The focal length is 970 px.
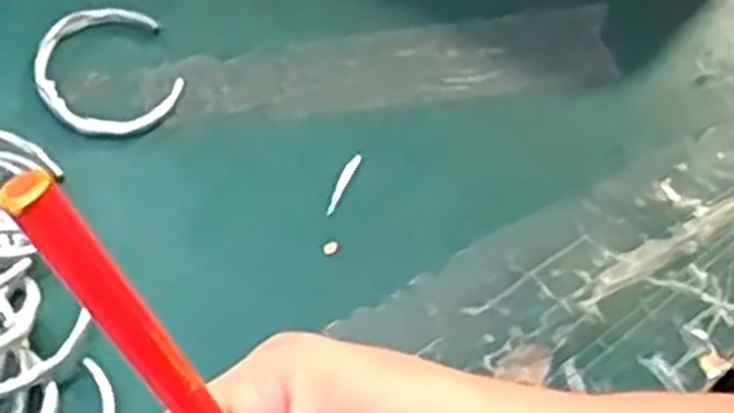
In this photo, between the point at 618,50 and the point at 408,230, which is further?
the point at 618,50

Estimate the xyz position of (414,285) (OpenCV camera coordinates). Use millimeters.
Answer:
(17, 29, 354)

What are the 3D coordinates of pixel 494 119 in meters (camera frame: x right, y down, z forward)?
(0.052, -0.035, 0.401)

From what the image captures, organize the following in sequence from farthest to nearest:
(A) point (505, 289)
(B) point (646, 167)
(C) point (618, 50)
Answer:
1. (C) point (618, 50)
2. (B) point (646, 167)
3. (A) point (505, 289)

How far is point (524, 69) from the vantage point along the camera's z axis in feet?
1.391

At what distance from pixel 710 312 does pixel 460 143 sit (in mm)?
116

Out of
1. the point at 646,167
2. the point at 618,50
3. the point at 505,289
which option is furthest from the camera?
the point at 618,50

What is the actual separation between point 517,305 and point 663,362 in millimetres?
54

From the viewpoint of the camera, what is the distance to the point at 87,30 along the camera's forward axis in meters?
0.412

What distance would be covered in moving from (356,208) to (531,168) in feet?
0.244

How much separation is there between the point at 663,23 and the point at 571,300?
6.17 inches

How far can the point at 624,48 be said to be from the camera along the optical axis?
0.429 meters

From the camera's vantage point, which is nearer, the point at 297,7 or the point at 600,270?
the point at 600,270

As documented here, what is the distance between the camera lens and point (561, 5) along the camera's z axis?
17.38 inches

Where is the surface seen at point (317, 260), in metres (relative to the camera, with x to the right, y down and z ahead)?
(-0.018, 0.020, 0.356)

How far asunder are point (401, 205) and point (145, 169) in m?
0.099

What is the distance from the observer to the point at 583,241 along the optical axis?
1.207 feet

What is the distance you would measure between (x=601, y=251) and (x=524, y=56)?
10.5cm

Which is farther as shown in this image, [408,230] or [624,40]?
[624,40]

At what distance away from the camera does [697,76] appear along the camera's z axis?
423 millimetres

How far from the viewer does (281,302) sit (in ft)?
1.140

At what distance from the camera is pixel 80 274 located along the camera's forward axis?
164 mm

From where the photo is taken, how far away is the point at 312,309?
13.66 inches
